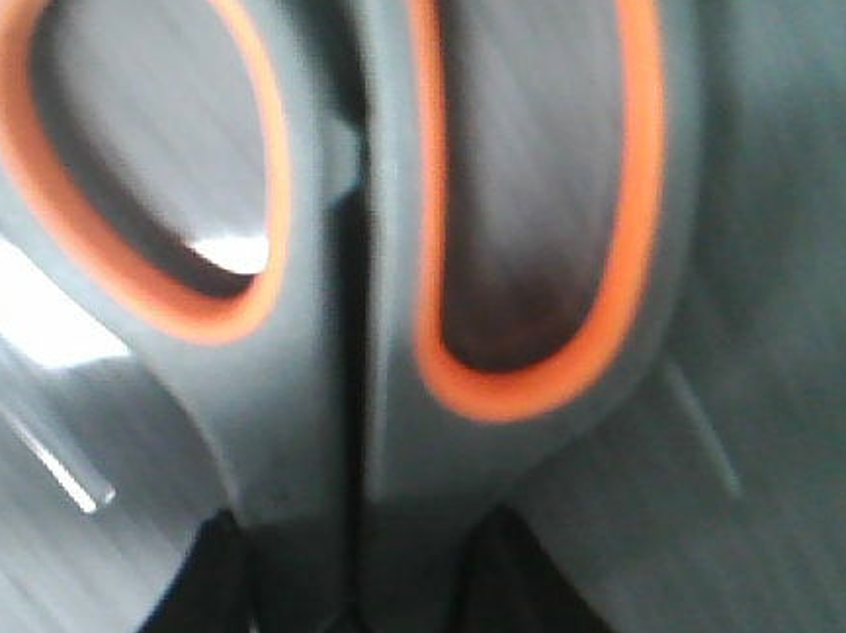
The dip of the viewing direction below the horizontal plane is 76°.
